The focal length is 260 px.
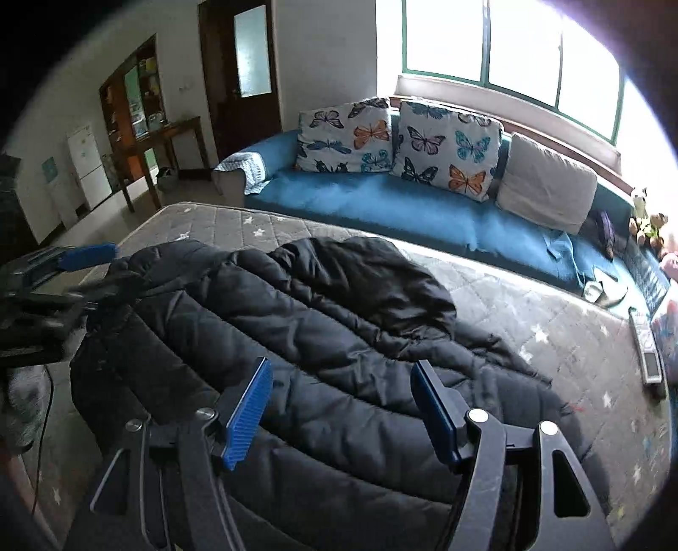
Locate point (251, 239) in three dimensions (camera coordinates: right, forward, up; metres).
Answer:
(-0.160, 0.449, 0.101)

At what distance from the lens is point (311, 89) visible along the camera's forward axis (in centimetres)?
155.0

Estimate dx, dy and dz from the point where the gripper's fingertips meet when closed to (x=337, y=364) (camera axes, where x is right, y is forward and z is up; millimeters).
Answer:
(-3, 102, -27)

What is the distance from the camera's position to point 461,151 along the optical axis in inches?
47.97

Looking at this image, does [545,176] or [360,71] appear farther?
[360,71]

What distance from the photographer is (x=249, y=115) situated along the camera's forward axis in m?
2.001

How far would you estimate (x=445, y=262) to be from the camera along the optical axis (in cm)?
38.0

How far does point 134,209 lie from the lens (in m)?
2.264

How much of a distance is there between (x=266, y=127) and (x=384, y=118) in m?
1.241

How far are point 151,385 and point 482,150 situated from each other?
1684 mm

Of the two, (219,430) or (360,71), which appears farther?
(360,71)

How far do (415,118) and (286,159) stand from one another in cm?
85.3

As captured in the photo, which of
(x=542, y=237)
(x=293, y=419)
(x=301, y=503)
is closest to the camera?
(x=301, y=503)

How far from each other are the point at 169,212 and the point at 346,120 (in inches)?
52.60

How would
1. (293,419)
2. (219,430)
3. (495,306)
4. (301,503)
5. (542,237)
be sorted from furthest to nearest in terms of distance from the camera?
(542,237) → (495,306) → (293,419) → (301,503) → (219,430)

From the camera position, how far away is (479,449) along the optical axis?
0.180 feet

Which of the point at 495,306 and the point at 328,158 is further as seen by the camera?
the point at 328,158

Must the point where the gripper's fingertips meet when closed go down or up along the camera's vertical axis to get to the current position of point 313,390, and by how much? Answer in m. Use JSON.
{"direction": "down", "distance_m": 0.047}

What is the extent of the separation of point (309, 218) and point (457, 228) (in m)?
0.692

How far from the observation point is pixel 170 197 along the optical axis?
2392mm

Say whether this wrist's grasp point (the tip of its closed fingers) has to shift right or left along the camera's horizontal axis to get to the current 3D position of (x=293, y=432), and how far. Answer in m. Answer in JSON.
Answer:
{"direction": "left", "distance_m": 0.039}

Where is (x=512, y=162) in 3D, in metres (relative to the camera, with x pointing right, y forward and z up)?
(1.021, 1.145, 0.783)

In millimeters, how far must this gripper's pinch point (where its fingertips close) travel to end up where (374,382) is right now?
102

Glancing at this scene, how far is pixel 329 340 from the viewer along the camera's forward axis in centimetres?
24.5

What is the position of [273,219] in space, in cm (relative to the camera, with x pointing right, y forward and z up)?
(-13.1, 49.4, 15.0)

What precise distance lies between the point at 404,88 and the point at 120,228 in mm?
3156

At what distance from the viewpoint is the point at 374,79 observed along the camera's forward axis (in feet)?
4.449
